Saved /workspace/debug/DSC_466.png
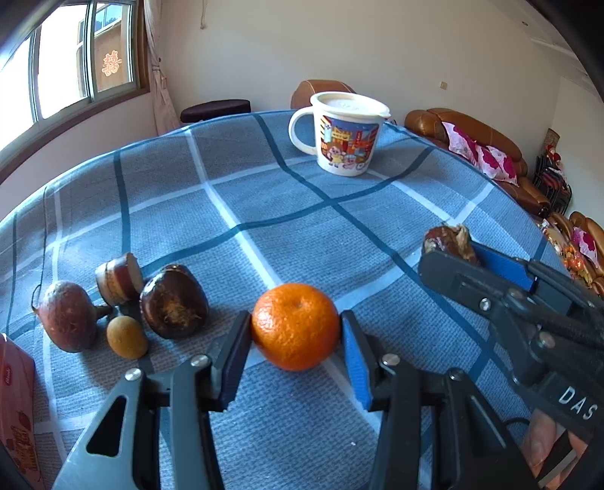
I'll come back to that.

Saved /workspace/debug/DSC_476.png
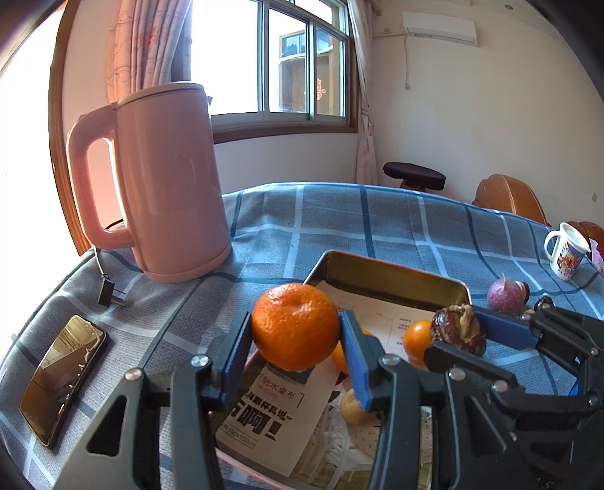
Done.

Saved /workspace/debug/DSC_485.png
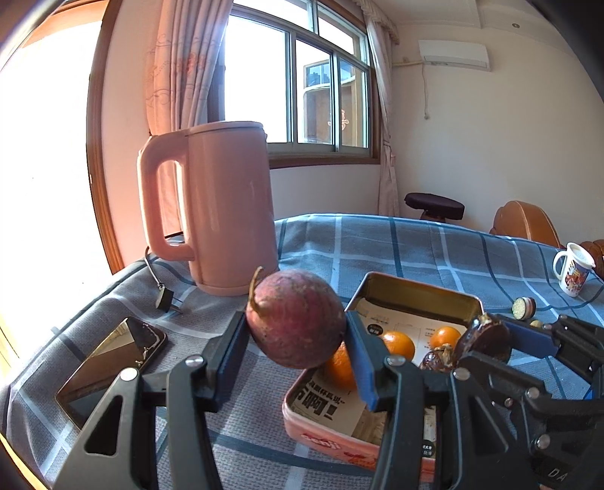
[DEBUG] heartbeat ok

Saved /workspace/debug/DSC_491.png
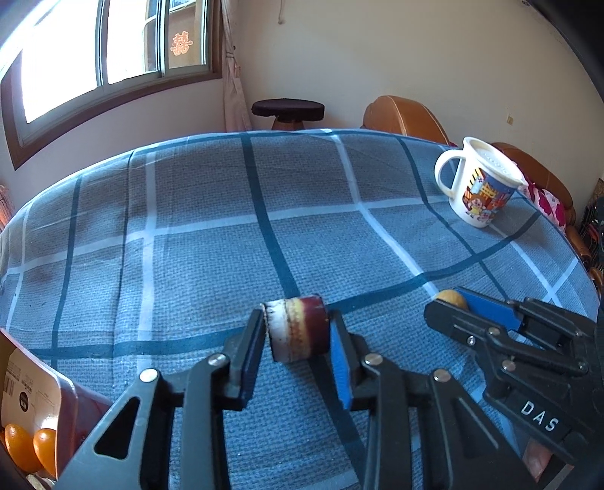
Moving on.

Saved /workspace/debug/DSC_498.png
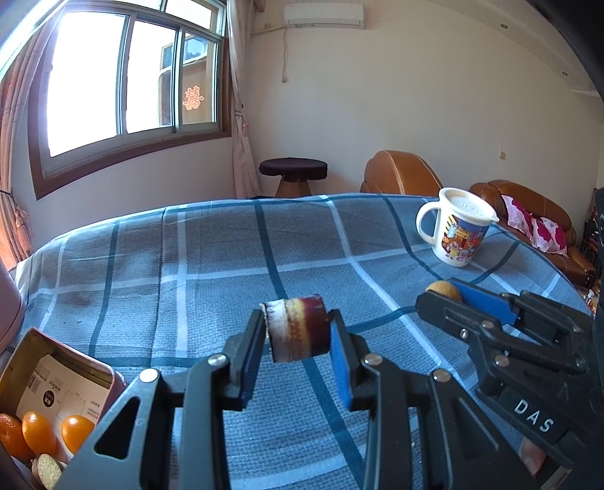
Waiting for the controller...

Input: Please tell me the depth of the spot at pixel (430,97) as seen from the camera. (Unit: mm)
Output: approx. 1601mm
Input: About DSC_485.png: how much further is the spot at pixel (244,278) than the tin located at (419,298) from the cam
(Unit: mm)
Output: approx. 59mm
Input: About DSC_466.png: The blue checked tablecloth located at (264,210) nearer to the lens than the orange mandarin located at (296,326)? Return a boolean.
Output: false
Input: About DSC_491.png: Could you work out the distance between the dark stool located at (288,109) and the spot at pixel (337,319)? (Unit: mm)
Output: approx. 1829mm
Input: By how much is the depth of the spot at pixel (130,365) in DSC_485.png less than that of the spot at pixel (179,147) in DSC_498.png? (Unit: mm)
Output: 1179mm
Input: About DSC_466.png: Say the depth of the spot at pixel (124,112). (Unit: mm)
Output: approx. 1147mm
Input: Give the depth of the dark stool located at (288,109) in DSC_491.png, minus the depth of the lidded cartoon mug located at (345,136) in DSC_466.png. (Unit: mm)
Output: 1274mm
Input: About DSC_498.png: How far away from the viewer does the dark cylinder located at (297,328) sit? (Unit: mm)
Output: approx. 104mm
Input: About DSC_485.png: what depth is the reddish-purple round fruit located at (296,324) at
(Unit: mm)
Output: approx. 92mm
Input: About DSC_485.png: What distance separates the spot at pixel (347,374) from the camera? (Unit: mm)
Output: approx. 155mm
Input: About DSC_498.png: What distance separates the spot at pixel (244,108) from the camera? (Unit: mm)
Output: approx. 1958mm
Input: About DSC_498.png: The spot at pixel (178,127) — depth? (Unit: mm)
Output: approx. 1337mm
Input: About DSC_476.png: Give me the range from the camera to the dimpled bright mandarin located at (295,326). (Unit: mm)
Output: approx. 100mm
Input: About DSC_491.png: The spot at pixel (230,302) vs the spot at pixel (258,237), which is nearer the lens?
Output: the spot at pixel (230,302)
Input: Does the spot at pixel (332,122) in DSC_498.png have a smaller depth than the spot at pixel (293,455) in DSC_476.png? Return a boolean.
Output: false
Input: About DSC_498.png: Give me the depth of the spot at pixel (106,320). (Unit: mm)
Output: approx. 179mm
